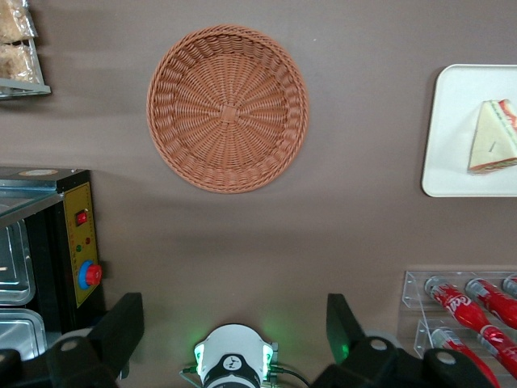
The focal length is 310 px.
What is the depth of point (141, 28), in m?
0.572
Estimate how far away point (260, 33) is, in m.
0.529
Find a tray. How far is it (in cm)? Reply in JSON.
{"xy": [464, 85], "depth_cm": 61.6}
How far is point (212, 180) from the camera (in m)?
0.611
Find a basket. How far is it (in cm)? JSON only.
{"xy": [229, 103], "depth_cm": 60.0}
